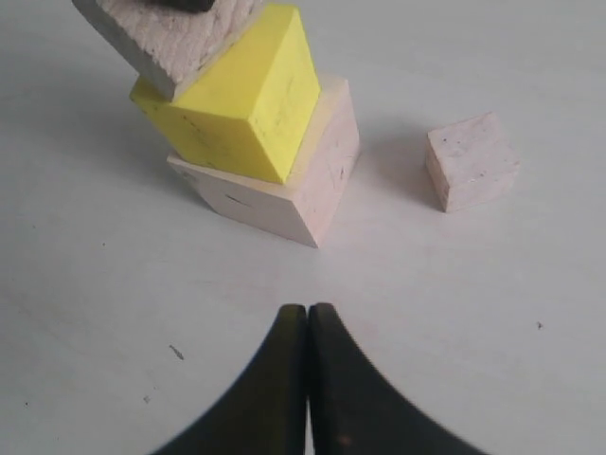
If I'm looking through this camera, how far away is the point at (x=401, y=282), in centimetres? Approximately 28.6 centimetres.
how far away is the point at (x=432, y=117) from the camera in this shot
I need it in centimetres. Approximately 32.8 centimetres.
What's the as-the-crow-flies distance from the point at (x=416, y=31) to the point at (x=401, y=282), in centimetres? Approximately 19.8 centimetres.
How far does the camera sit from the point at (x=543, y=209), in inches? Approximately 11.2 inches.
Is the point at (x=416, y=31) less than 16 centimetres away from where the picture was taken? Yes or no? No.
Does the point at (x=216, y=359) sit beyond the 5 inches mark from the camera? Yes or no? Yes.
